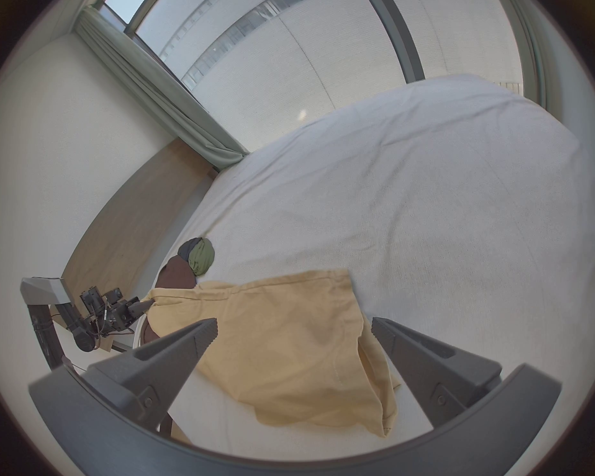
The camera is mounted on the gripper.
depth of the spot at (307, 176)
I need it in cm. Maybe 48.1 centimetres.
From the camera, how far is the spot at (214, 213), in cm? That's 72.6 centimetres.
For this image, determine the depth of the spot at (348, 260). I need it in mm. The spot at (348, 260) sits about 257 millimetres away.
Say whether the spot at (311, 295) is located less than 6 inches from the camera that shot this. No
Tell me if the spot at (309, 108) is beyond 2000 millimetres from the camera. No
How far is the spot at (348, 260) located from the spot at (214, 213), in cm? I'd say 68.2 centimetres.
